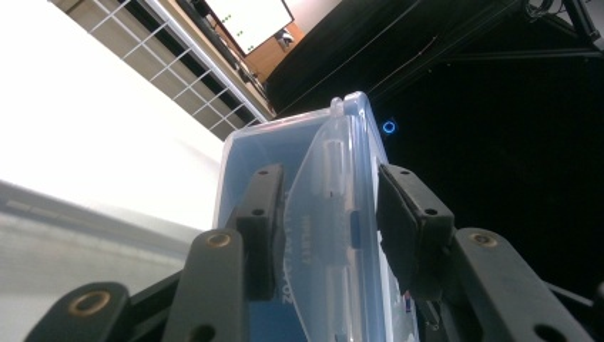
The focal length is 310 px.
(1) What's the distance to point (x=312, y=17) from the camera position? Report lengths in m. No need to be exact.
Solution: 2.93 m
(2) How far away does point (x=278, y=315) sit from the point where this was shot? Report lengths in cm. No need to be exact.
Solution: 9 cm
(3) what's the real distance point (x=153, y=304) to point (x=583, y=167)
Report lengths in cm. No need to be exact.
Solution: 153 cm
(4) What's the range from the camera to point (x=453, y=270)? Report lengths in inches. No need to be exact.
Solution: 3 in
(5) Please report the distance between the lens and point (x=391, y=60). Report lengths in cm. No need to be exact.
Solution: 132 cm
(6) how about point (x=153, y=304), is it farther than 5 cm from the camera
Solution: yes
